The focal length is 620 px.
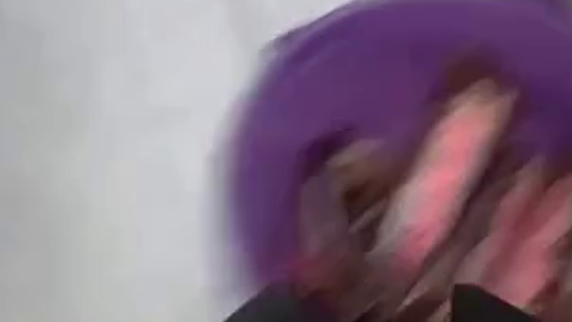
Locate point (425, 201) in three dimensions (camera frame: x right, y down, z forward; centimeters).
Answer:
(4.7, 1.4, 20.6)

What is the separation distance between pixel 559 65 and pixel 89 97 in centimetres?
23.6

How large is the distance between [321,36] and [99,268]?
0.164 metres

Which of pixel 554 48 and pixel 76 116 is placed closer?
pixel 554 48

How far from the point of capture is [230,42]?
34.4 centimetres

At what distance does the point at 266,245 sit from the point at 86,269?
0.123 meters

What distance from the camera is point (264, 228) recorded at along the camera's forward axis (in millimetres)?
216

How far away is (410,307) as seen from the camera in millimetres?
210

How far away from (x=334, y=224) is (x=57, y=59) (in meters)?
0.198

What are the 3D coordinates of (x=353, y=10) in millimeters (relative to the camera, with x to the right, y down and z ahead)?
(22, -49, 204)

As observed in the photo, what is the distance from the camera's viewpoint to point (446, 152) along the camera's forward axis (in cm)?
20.9

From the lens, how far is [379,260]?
0.216 metres

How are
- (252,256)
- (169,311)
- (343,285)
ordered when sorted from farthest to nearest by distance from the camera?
(169,311)
(343,285)
(252,256)

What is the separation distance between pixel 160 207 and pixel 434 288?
153 millimetres

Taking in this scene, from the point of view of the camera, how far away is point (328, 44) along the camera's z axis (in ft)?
0.683

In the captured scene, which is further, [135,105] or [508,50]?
[135,105]

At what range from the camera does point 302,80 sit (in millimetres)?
211

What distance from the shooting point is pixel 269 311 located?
90 mm

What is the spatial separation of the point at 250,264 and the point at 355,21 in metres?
0.086

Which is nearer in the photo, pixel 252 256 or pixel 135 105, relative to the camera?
pixel 252 256

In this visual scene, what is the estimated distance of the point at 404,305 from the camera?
21.0 cm

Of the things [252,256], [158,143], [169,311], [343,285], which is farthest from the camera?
[158,143]

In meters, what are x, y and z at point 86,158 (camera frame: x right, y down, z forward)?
(-0.102, -0.001, 0.322)
